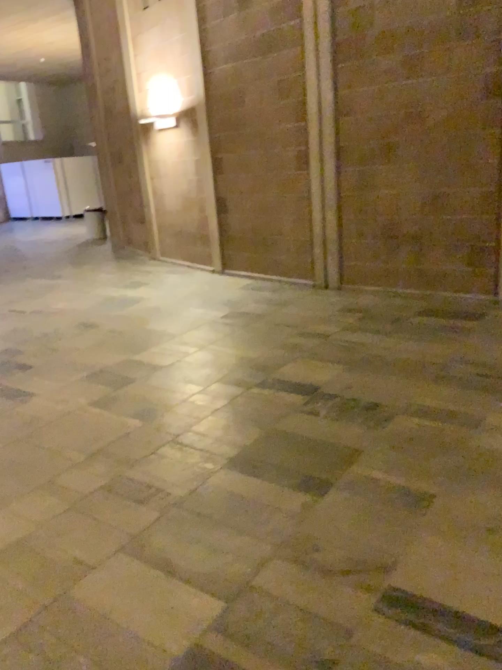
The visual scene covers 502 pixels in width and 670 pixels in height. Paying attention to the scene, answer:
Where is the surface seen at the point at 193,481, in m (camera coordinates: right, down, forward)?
(-0.28, 0.77, 2.81)

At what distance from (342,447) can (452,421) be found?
0.67 metres

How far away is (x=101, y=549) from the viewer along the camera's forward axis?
2.36m

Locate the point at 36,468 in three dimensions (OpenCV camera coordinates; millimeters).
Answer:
(-1171, 772, 3059)

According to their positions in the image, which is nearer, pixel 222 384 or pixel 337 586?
pixel 337 586

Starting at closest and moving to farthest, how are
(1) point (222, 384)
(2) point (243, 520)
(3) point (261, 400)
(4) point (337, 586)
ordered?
(4) point (337, 586) → (2) point (243, 520) → (3) point (261, 400) → (1) point (222, 384)

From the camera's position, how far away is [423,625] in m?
1.85

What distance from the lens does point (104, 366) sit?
447 centimetres

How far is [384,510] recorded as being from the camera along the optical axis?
2.44m

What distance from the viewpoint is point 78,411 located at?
371cm

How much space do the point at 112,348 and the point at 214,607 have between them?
3170 mm

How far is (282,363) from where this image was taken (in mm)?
4211

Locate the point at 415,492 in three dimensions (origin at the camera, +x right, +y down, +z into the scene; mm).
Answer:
(758, 751, 2547)

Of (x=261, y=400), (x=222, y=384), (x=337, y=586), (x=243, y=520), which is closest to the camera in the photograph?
(x=337, y=586)

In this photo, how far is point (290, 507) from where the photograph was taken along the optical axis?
2.53m

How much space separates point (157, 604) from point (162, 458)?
1.05m

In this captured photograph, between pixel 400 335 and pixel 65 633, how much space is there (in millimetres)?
3381

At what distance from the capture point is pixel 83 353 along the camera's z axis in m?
4.81

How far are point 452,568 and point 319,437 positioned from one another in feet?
3.72

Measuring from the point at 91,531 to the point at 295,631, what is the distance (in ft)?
3.47

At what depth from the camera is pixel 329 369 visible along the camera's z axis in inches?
159
